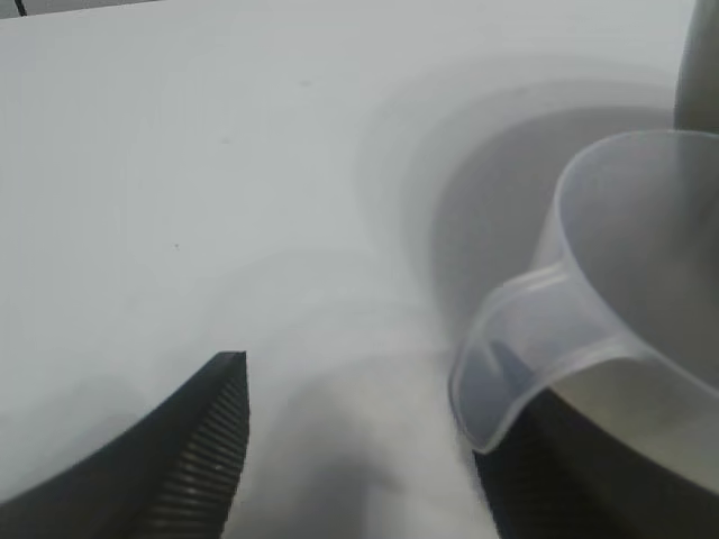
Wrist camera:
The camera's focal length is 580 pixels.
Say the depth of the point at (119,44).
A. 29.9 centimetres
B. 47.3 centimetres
A.
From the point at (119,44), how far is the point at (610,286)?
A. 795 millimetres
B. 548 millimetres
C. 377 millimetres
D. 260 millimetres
D.
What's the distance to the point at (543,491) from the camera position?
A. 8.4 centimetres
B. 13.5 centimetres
A.
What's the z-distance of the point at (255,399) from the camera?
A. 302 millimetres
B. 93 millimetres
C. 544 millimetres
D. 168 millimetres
D.
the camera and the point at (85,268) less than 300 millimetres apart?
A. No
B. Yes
B.
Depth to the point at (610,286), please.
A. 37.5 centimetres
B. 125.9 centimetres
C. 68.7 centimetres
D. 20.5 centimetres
D.
